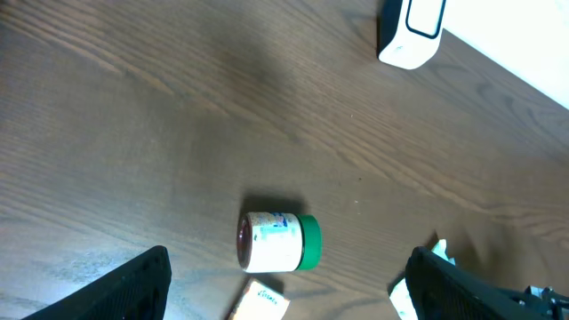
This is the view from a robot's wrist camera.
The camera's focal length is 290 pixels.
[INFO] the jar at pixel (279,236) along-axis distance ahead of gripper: 7 inches
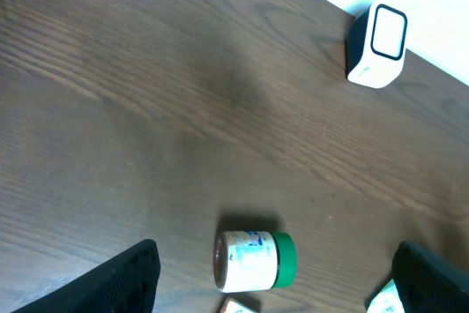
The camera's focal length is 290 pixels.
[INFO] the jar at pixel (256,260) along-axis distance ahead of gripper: 6 inches
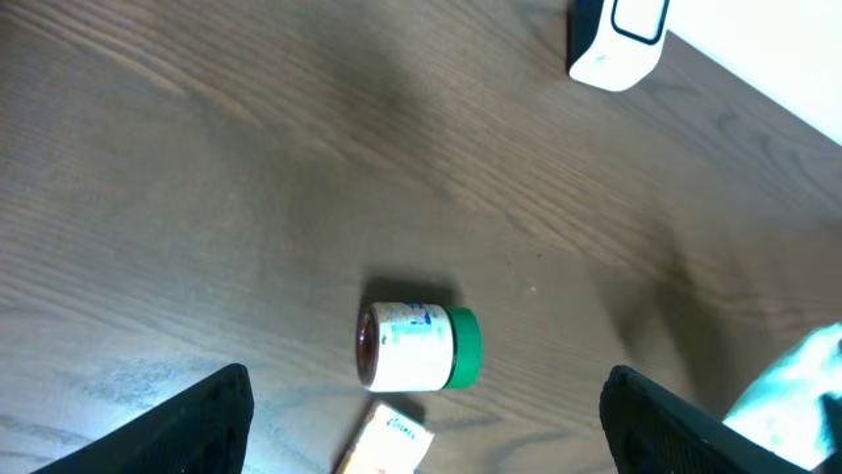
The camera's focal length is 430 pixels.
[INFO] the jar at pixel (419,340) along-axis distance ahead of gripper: 7 inches
